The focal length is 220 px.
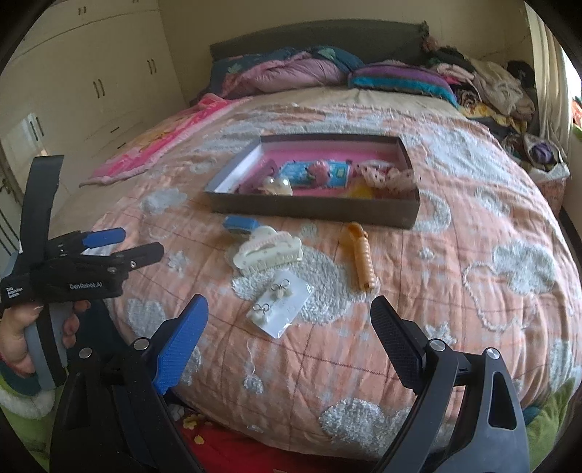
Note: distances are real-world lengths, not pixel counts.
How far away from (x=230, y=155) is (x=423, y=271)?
0.46 m

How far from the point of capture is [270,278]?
24.1cm

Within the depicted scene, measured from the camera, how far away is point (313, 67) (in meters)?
1.06

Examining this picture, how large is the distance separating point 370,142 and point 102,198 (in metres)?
0.80

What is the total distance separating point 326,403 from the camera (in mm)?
151

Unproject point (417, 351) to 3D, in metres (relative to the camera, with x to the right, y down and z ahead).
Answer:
(0.050, 0.044, 0.069)

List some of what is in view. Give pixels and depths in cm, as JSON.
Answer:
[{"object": "tray", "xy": [313, 210], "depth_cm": 27.7}, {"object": "quilt", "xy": [473, 225], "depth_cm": 22.9}]

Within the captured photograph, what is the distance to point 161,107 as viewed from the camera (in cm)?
208.1

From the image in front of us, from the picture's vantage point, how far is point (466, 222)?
235 millimetres

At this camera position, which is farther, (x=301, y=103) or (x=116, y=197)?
(x=301, y=103)

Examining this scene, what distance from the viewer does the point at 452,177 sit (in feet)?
1.01

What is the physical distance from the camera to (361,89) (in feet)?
3.20

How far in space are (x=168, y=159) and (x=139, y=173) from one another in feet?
0.40

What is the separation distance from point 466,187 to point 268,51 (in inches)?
62.04

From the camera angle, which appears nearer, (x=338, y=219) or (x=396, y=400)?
(x=396, y=400)

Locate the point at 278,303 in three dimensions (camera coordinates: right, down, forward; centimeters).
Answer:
(-1.0, 6.2, 20.6)

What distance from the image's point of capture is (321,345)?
0.594 ft

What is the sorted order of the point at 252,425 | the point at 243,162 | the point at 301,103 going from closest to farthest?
1. the point at 252,425
2. the point at 243,162
3. the point at 301,103
